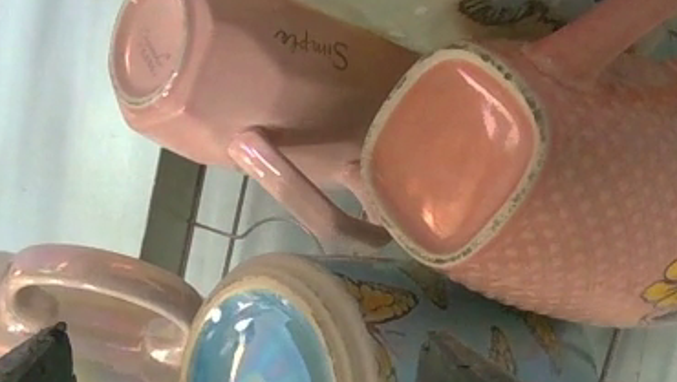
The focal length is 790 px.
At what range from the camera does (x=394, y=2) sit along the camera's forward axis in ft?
0.707

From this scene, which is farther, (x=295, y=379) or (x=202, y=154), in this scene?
(x=202, y=154)

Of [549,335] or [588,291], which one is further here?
[549,335]

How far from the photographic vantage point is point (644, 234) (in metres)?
0.198

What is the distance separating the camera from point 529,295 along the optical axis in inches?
8.10

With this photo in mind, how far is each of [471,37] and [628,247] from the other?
7.6 cm

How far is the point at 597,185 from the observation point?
0.607 ft

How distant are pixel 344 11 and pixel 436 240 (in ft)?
0.241

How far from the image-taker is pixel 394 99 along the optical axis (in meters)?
0.208

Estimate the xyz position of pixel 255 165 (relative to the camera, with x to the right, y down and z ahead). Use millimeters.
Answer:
(-30, -9, 283)

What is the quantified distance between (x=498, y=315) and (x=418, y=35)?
3.40 inches

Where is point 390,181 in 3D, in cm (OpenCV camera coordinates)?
(1.3, -0.2, 20.6)

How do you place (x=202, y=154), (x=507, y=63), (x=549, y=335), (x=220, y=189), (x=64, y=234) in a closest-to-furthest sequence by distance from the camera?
(x=507, y=63)
(x=549, y=335)
(x=202, y=154)
(x=220, y=189)
(x=64, y=234)

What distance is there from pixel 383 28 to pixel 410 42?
13 mm

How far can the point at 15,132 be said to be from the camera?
0.714m

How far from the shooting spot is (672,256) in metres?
0.206

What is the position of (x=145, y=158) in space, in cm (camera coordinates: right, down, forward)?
(-14.0, -2.3, 56.0)

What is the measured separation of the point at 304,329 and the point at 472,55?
7.9 cm

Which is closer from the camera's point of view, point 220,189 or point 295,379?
point 295,379

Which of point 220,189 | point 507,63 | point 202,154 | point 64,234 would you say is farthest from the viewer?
point 64,234

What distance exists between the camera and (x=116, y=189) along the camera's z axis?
23.04 inches

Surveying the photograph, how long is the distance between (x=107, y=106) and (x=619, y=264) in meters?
0.483

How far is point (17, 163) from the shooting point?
0.709 meters
